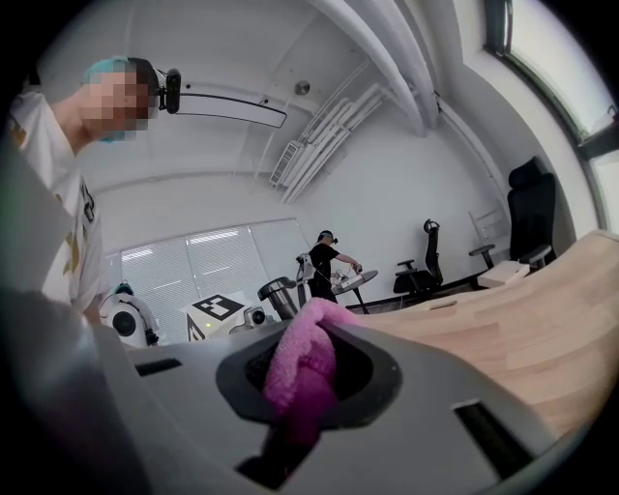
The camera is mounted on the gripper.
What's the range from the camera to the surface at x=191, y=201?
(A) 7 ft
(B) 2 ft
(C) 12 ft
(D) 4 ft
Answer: (A)
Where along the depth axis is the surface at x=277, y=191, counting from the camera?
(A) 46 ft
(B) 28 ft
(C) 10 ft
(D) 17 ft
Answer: (C)
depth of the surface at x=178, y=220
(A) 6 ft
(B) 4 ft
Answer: (A)
